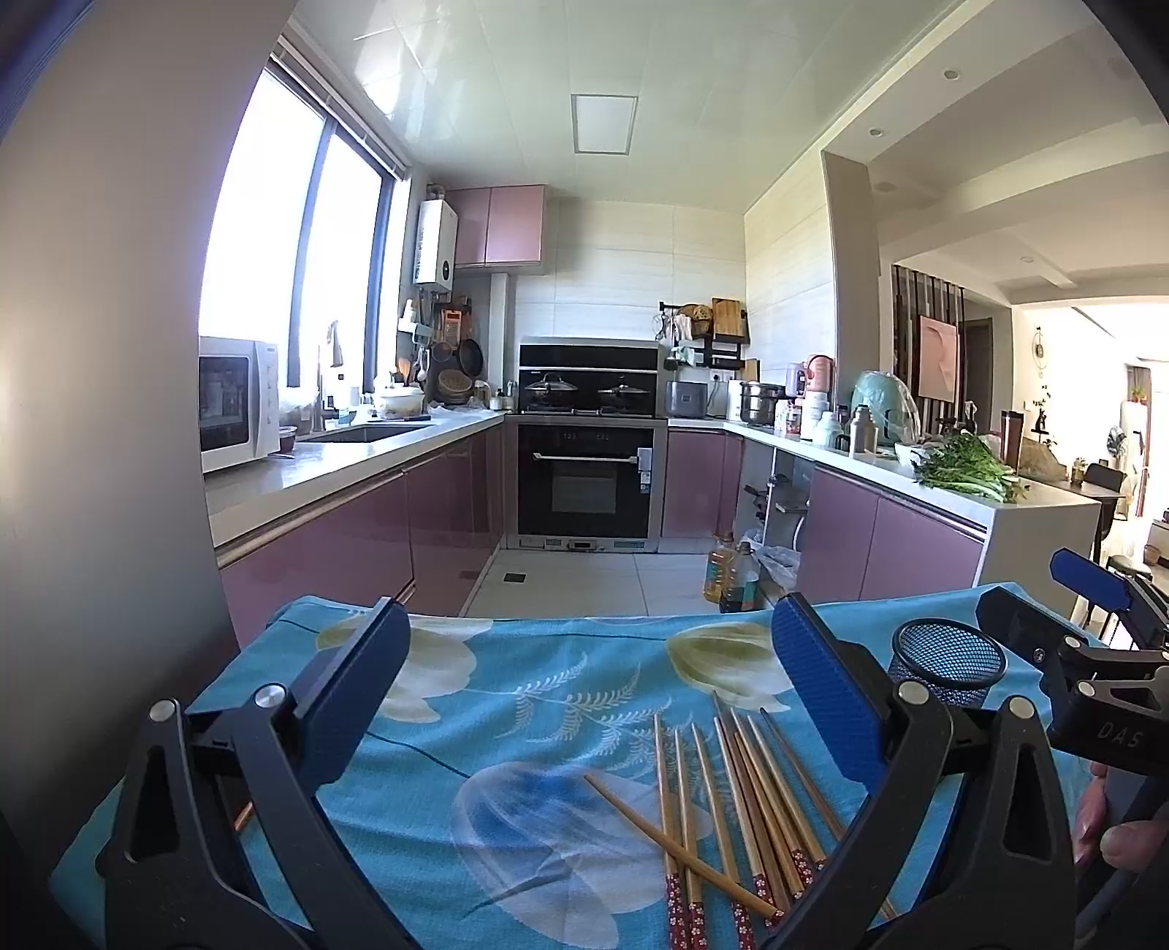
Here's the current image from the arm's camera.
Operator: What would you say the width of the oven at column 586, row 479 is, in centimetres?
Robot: 87.6 centimetres
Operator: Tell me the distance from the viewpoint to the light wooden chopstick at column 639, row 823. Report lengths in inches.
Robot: 7.9 inches
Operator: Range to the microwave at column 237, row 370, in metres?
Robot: 0.643 metres
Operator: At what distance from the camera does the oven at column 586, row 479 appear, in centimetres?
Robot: 255.6 centimetres
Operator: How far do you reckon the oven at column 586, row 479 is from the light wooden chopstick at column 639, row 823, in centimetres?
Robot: 236.1 centimetres
